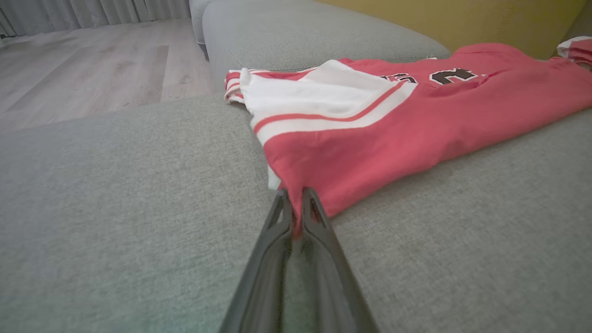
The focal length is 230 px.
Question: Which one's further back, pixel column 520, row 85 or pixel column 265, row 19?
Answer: The farther one is pixel column 265, row 19.

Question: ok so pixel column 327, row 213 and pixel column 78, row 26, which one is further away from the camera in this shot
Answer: Pixel column 78, row 26 sits farther back.

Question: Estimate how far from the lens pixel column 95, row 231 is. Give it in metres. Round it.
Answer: 0.10 meters.

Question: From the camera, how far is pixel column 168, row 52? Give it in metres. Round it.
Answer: It's 1.59 meters away.

